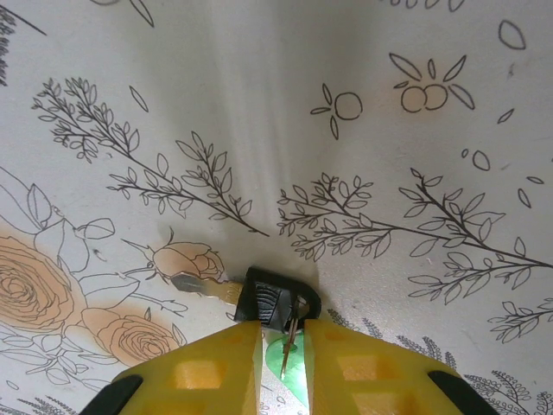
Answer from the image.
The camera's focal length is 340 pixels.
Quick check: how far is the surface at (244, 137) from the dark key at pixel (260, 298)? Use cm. 4.3 centimetres
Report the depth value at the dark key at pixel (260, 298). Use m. 0.090 metres
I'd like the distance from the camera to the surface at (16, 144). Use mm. 79 millimetres
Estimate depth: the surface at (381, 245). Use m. 0.083 metres
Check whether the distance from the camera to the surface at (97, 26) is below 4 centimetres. nope
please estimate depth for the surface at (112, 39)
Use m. 0.066 metres
